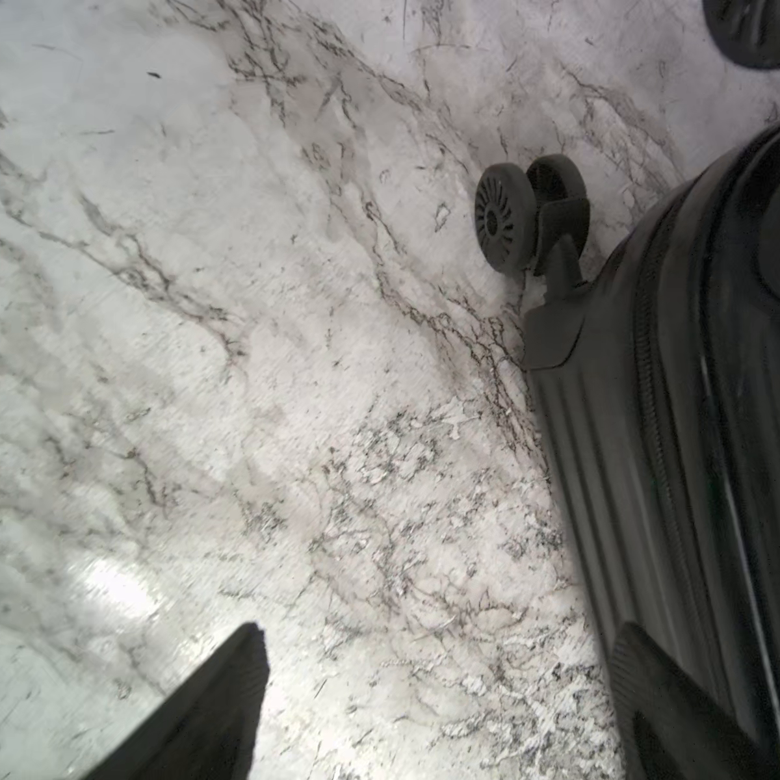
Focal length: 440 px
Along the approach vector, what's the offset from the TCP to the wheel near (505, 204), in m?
About 0.180 m
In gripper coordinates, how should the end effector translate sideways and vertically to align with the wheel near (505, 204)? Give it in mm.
Right: 39 mm and up: 70 mm
